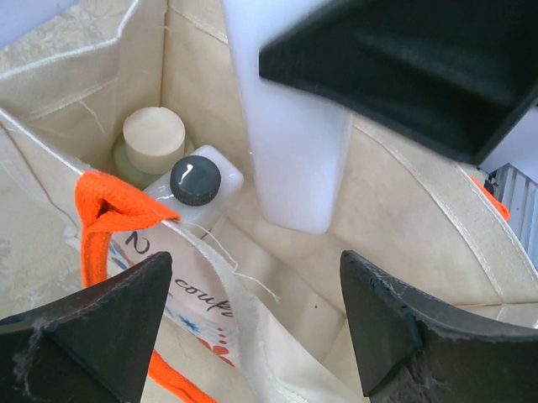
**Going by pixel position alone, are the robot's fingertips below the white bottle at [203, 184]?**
yes

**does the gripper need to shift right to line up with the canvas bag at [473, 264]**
yes

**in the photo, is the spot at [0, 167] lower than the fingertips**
no

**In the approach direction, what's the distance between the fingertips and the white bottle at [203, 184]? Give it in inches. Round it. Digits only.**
3

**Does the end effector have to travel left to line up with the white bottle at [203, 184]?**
yes

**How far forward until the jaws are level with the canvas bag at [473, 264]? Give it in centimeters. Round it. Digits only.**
4

